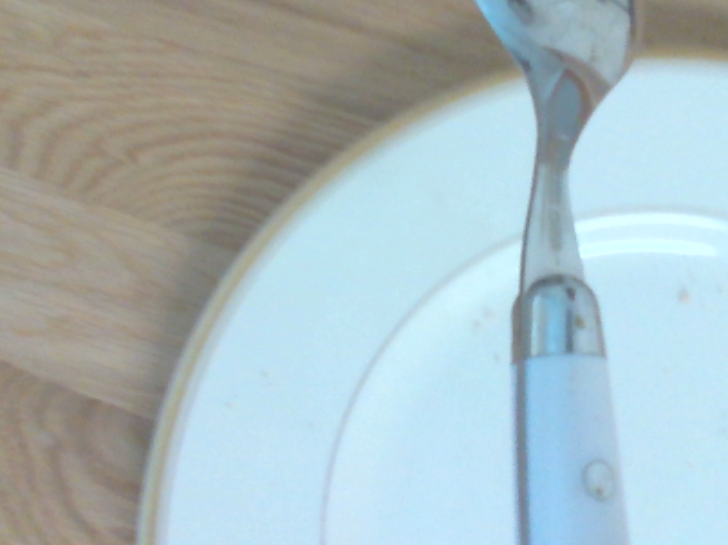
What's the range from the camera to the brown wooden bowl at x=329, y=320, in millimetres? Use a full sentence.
This image doesn't seem to have a brown wooden bowl in it.
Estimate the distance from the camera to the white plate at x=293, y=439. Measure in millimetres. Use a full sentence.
Along the camera's viewing axis, the white plate at x=293, y=439 is 282 mm out.
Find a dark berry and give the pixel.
This photo doesn't show any dark berry.
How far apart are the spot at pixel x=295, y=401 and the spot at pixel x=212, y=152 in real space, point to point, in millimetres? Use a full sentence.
A string stretched from the spot at pixel x=295, y=401 to the spot at pixel x=212, y=152 would measure 81 mm.
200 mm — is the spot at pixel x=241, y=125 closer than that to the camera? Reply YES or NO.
NO
